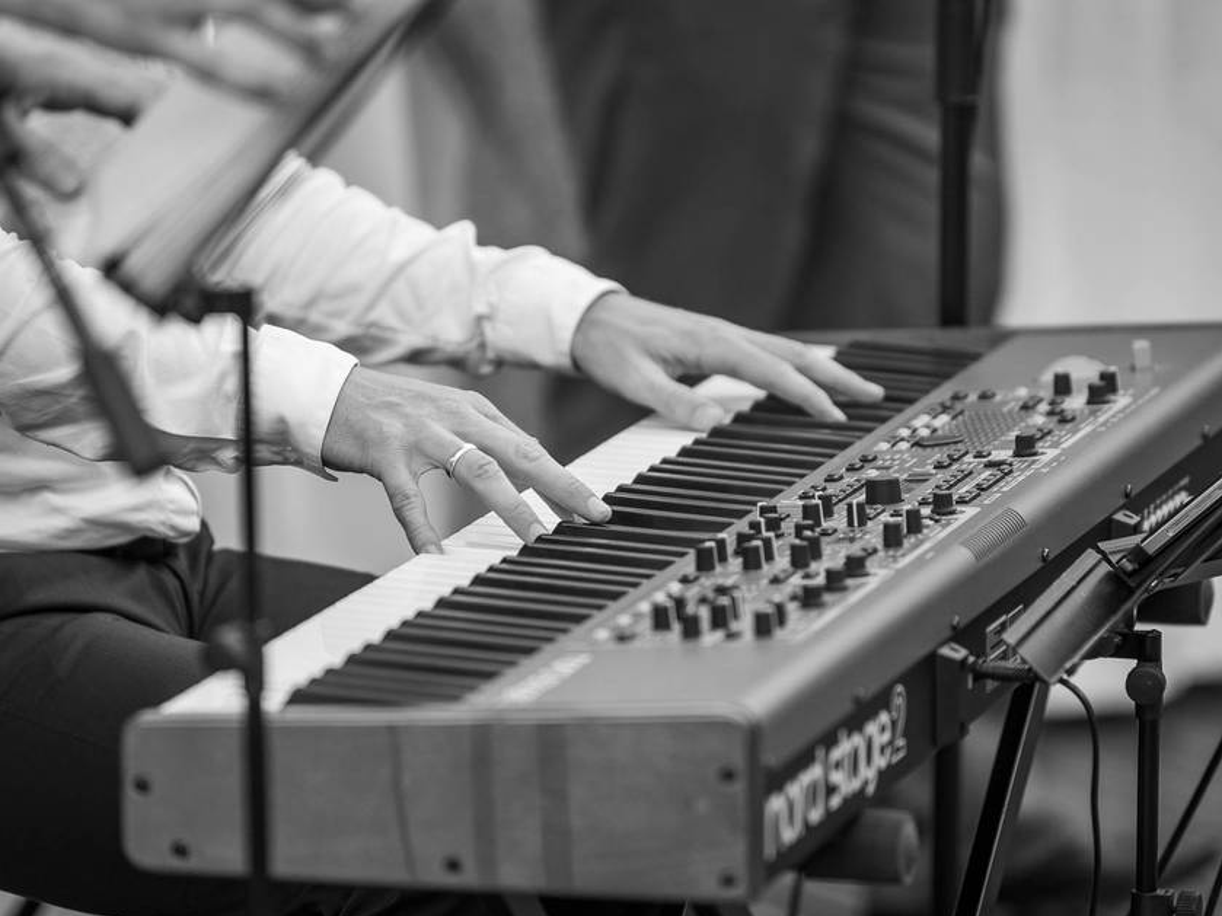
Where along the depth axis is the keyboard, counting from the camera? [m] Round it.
1.6 m.
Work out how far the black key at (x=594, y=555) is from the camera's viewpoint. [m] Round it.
1.8 m.
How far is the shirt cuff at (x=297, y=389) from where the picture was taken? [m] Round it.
1.9 m.
